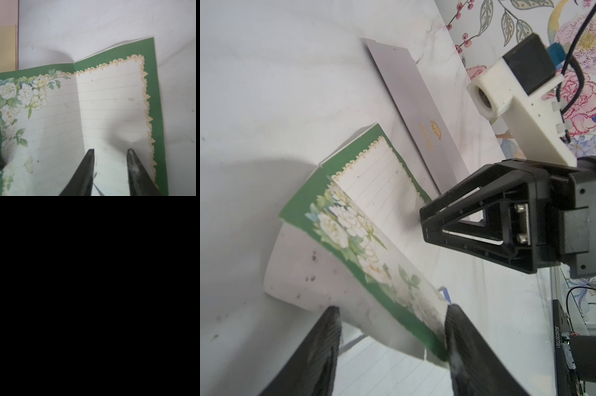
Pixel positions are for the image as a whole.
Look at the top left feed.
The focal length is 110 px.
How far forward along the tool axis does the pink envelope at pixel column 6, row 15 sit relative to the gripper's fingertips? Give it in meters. Around 0.175 m to go.
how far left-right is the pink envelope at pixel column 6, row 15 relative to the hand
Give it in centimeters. Estimate: 19.3 cm left.
